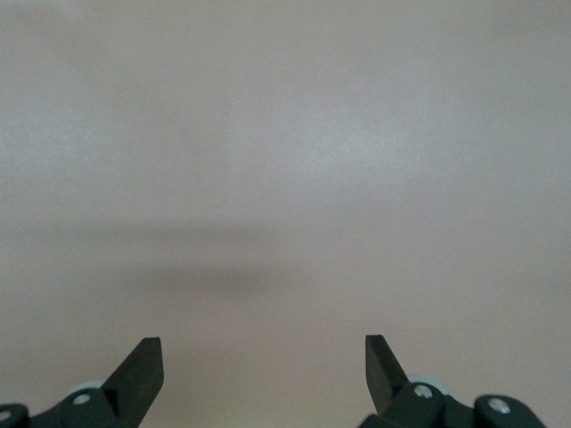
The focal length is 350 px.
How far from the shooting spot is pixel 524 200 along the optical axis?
0.597m

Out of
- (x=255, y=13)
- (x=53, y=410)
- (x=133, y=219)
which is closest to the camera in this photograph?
(x=53, y=410)

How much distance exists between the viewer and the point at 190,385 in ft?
2.112

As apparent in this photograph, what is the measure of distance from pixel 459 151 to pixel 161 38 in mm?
541

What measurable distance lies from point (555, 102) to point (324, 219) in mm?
437

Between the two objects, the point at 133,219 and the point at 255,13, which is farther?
the point at 133,219

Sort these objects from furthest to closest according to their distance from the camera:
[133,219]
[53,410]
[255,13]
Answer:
1. [133,219]
2. [255,13]
3. [53,410]

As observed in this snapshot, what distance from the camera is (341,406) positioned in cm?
64.4

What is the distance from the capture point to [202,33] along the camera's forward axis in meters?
0.576

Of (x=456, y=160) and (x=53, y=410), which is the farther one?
(x=456, y=160)

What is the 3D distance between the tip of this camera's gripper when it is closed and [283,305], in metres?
0.472

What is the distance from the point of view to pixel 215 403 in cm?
64.7

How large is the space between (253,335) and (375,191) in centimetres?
34.0

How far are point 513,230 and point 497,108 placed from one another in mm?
214

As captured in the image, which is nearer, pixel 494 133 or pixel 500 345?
pixel 494 133

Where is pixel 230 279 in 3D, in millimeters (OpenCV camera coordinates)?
(-103, 115, 621)

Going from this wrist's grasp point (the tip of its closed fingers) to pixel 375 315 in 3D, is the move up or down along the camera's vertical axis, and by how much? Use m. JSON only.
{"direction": "down", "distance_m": 0.121}

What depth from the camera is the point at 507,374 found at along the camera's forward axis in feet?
2.072

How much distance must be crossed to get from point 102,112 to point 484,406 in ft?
2.185

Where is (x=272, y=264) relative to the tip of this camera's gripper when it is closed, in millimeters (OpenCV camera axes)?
(-16, 28, 453)

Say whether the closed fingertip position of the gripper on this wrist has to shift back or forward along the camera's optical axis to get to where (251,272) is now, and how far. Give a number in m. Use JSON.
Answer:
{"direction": "forward", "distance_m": 0.456}

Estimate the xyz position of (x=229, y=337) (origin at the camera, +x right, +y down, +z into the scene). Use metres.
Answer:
(-0.107, 0.224, 0.633)

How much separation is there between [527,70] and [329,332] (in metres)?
0.563

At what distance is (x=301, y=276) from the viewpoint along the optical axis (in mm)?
619

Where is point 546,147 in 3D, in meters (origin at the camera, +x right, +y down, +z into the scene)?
(0.443, -0.116, 0.586)

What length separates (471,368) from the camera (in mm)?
631

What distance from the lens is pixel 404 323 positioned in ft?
2.048
